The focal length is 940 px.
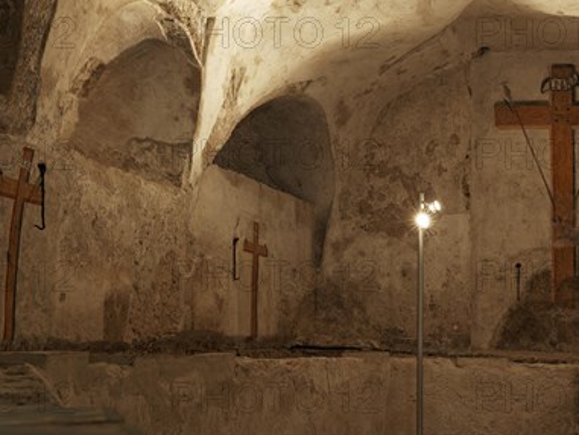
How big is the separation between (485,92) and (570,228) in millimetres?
1426

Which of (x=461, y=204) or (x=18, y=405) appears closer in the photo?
(x=18, y=405)

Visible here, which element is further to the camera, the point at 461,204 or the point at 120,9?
the point at 461,204

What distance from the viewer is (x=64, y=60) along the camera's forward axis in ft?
15.2

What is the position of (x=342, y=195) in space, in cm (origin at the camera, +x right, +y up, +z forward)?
(48, 20, 846)

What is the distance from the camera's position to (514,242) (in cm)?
820

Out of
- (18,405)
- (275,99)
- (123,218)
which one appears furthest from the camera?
(275,99)

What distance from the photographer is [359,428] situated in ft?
21.5

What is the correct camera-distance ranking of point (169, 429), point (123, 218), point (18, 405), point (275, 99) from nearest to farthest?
point (18, 405) → point (169, 429) → point (123, 218) → point (275, 99)

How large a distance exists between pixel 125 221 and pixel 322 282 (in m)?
3.37

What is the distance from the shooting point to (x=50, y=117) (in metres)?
4.61

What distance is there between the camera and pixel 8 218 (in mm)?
4319

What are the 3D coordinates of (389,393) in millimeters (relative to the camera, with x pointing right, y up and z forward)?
(760, -1329, 7140)

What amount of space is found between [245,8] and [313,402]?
244 cm

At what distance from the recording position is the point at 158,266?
574 cm

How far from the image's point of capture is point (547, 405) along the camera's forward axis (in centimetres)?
701

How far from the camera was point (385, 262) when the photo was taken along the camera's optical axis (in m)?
8.35

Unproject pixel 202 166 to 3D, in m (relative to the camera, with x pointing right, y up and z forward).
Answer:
(-0.56, 0.33, 6.13)

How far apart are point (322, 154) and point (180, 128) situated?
2652 mm

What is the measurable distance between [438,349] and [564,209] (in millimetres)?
1646

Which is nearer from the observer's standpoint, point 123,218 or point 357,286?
point 123,218

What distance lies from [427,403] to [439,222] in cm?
173

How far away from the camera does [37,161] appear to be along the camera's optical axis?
179 inches
